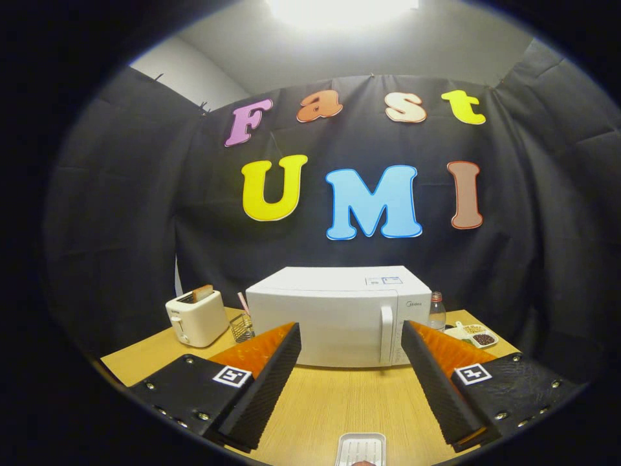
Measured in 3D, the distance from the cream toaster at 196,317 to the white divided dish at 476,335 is 32.7 inches.
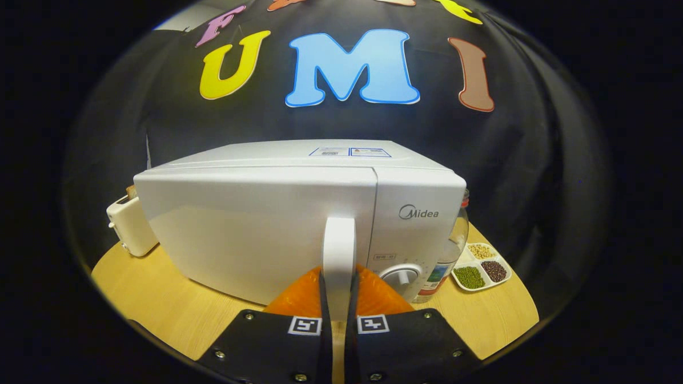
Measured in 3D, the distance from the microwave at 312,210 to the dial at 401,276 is 4.2 inches.
